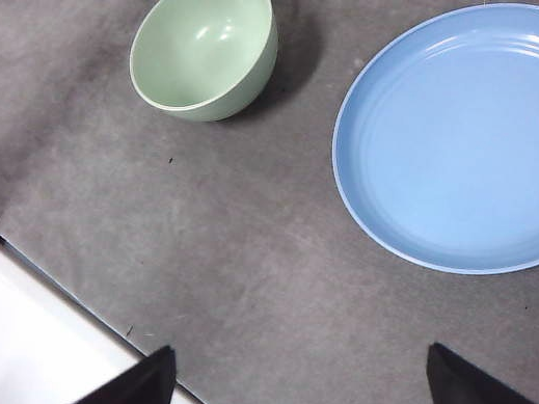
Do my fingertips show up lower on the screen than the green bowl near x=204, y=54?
Yes.

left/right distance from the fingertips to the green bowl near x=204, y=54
Left by 94 mm.

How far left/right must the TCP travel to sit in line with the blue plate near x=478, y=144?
Right by 127 mm.

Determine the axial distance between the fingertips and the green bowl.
387 mm.

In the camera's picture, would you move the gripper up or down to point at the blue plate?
Up.

